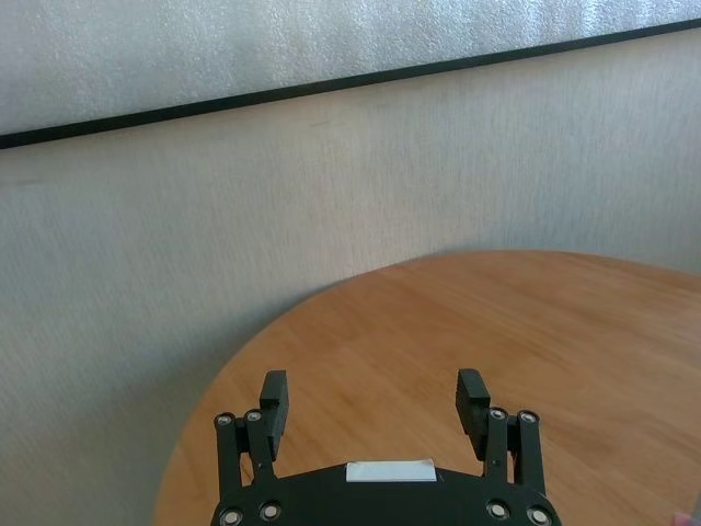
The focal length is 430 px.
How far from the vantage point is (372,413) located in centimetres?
36.7

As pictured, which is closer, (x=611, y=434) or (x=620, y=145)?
(x=611, y=434)

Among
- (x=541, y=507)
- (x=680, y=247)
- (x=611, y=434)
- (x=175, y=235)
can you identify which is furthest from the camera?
(x=680, y=247)

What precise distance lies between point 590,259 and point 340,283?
1.055 ft

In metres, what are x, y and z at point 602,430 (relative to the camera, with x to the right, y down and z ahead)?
(0.194, 0.123, 0.321)

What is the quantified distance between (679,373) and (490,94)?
1.232ft

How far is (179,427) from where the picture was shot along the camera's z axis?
1.928 feet

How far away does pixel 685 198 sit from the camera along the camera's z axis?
2.520 feet

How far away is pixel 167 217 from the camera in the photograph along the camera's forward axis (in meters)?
0.472

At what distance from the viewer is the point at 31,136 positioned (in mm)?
380

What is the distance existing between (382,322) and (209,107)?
287mm

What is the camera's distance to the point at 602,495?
0.278m

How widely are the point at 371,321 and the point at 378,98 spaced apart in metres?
0.259

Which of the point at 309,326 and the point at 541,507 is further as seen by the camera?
the point at 309,326

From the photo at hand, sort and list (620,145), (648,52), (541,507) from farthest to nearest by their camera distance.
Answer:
(620,145) > (648,52) > (541,507)

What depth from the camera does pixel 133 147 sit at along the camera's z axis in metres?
0.432

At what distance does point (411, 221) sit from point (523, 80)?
9.12 inches

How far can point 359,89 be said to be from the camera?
0.488 meters

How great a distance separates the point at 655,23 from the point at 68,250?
77.6 centimetres

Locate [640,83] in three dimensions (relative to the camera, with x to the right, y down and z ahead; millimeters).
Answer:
(432, -269, 624)

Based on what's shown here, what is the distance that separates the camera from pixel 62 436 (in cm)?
53.4

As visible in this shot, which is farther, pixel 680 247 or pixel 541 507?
pixel 680 247

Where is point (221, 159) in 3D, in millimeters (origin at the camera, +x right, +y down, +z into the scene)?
(-135, -118, 467)
